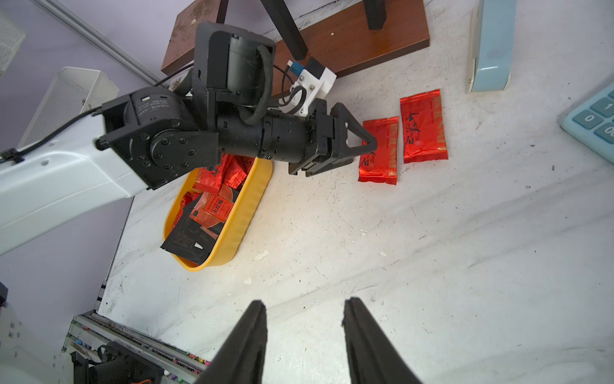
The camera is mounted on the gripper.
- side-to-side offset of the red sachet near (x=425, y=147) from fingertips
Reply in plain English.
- For the fingers to line up with the red sachet near (x=425, y=147), the hand should shift 16.9 centimetres right.
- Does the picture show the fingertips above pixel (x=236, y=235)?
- No.
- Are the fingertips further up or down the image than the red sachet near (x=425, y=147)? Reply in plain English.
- In the image, the fingertips appear further down.
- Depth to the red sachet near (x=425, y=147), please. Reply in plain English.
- From the look of it, the red sachet near (x=425, y=147) is 30.1 centimetres from the camera.
